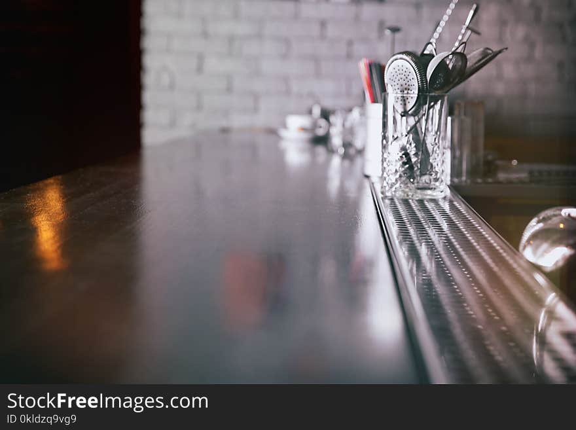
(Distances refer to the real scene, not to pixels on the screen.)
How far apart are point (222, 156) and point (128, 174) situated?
22.3 inches

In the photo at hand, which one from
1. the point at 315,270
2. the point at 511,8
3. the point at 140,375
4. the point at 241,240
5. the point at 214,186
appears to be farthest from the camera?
the point at 511,8

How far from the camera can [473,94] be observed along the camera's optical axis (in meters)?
3.79

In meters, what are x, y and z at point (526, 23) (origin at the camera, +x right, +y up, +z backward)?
(1.25, 1.01, -3.71)

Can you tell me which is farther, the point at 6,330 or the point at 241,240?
the point at 241,240

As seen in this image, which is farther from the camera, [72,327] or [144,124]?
[144,124]

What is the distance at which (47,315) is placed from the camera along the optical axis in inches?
23.1

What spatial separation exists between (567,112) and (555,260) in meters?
3.15

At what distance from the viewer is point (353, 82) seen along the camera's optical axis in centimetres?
380

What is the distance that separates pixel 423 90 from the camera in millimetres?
1261

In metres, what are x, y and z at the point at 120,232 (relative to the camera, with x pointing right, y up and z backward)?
(-0.22, -0.02, -0.94)

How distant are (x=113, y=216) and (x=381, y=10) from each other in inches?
117

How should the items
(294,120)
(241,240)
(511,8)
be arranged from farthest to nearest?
1. (511,8)
2. (294,120)
3. (241,240)

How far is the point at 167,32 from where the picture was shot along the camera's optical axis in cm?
381

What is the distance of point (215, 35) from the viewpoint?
149 inches

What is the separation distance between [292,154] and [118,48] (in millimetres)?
1727

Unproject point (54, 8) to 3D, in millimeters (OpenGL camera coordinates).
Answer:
(-1026, 910, -3111)

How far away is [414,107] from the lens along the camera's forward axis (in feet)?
4.14

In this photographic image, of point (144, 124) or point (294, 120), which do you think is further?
point (144, 124)

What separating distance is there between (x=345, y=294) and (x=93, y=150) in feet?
9.99

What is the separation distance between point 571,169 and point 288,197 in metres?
1.08

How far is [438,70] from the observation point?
4.14ft

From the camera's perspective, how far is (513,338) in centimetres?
55
